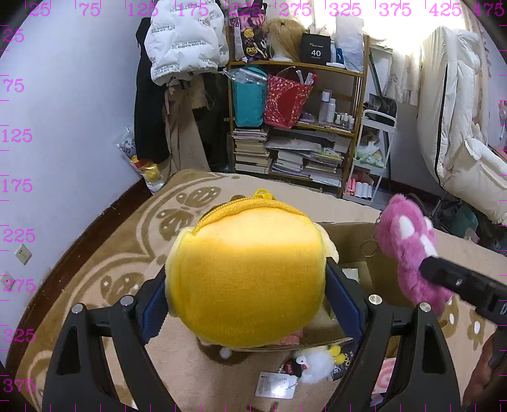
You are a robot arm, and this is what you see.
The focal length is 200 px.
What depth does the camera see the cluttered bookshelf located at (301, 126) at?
97cm

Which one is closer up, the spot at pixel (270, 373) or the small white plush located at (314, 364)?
the small white plush located at (314, 364)

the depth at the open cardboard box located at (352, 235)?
25cm

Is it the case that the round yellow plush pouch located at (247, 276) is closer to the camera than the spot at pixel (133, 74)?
yes

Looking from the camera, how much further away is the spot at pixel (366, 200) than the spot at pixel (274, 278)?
92cm

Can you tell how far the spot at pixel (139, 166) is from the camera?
99cm

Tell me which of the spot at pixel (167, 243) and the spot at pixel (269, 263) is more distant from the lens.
the spot at pixel (167, 243)

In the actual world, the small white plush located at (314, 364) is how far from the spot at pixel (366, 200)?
106cm

